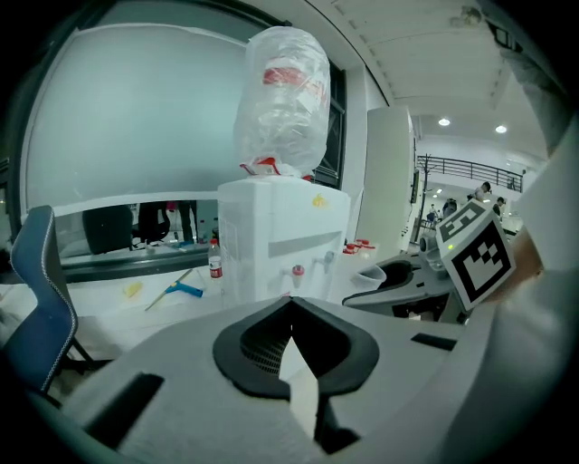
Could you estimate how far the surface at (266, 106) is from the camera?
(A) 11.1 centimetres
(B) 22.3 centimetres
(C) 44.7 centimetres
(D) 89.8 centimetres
B
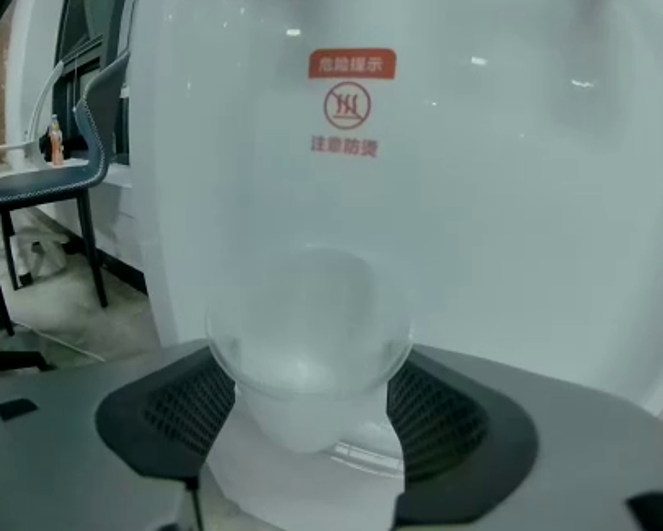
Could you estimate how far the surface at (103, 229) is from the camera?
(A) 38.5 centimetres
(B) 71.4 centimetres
B
